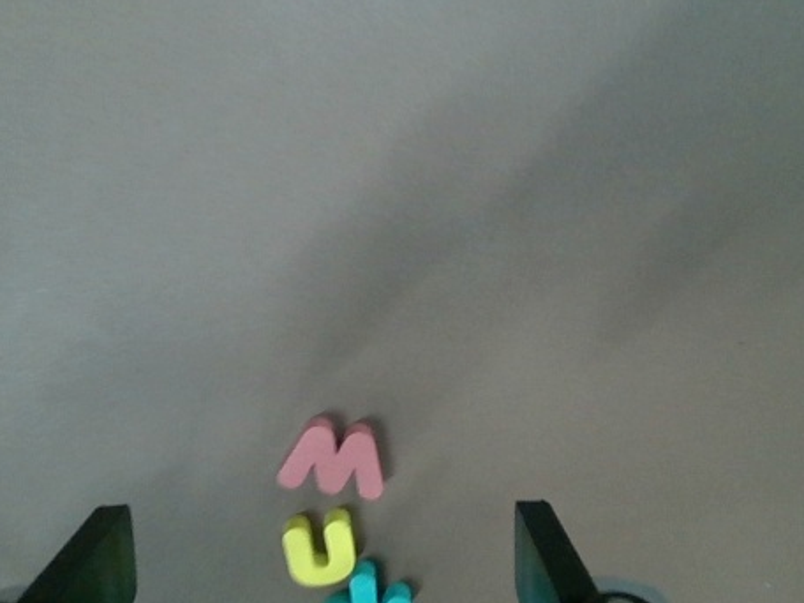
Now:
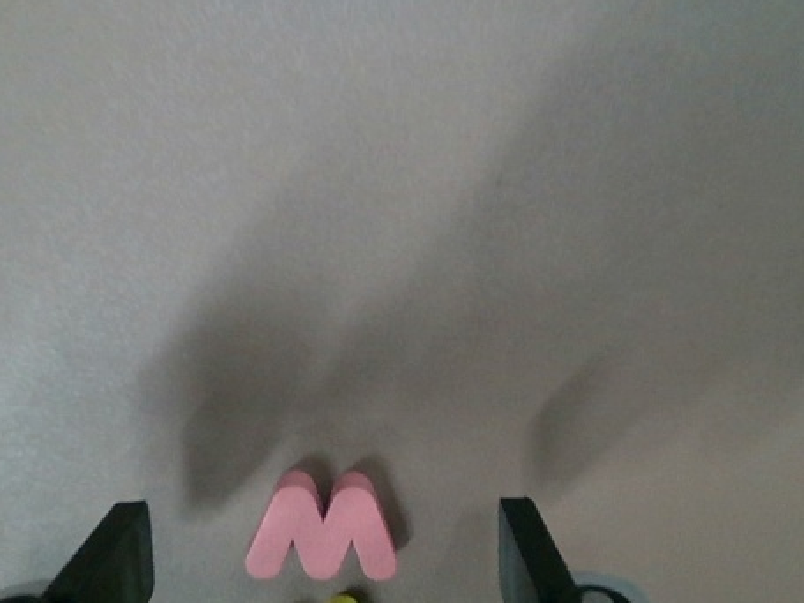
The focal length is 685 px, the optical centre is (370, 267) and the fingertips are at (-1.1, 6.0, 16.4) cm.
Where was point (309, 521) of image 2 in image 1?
[327, 452]
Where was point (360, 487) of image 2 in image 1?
[367, 433]
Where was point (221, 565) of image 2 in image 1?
[258, 476]
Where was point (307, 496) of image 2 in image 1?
[329, 434]
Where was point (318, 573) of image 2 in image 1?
[327, 489]
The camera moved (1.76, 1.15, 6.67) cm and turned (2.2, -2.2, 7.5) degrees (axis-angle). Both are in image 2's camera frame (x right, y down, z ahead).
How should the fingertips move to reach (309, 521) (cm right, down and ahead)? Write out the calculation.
Same point in image 1: (327, 452)
Lens distortion: small
Corrected for the turn = (327, 452) rotated by (-2.2, 2.2, -7.5) degrees = (379, 483)
Shift in x = 379 - 309 = 70 px
Pixels from centre = 379 - 370 = 9 px
Depth = (focal length · move right - pixels from centre · move ahead) / shift = (685 · 1.76 - 9 · 6.67) / 70 = (1205.6 - 60.03) / 70 = 1145.57 / 70 = 16.4 cm
Right of the camera = (x - centre x) · depth / focal length = (309 - 370) · 16.4 / 685 = -1.5 cm
Down from the camera = (y - centre y) · depth / focal length = (521 - 267) · 16.4 / 685 = 6.1 cm
From the fingertips = (right, down, depth) - fingertips = (-1.5, 6.1, 16.4) - (-1.1, 6.0, 16.4) = (-0.4, 0.1, 0.0) cm
Between the fingers? yes
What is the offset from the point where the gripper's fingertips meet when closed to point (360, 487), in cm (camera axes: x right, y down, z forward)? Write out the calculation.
Same point in image 1: (367, 433)
Lens distortion: small
Corrected for the turn = (367, 433) rotated by (-2.2, 2.2, -7.5) degrees = (417, 458)
Shift in x = 417 - 360 = 57 px
Pixels from centre = 417 - 370 = 47 px
Depth = (focal length · move right - pixels from centre · move ahead) / shift = (685 · 1.76 - 47 · 6.67) / 57 = (1205.6 - 313.49) / 57 = 892.11 / 57 = 15.7 cm
Right of the camera = (x - centre x) · depth / focal length = (360 - 370) · 15.7 / 685 = -0.2 cm
Down from the camera = (y - centre y) · depth / focal length = (487 - 267) · 15.7 / 685 = 5.0 cm
From the fingertips = (right, down, depth) - fingertips = (-0.2, 5.0, 15.7) - (-1.1, 6.0, 16.4) = (0.9, -1.0, -0.7) cm
Between the fingers? yes
